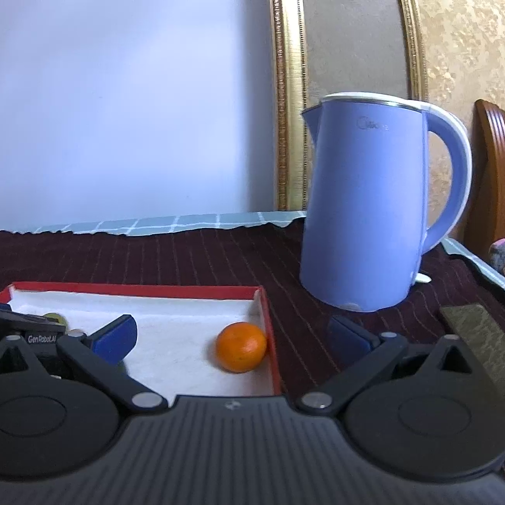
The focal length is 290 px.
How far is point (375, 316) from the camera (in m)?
0.267
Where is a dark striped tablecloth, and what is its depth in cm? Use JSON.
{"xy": [202, 257], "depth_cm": 42.5}
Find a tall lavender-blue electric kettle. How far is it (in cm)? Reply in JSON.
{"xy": [366, 205], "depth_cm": 26.2}
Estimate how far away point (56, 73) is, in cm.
69.2
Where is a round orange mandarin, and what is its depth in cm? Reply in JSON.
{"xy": [240, 346], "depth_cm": 21.1}
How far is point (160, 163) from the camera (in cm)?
80.3
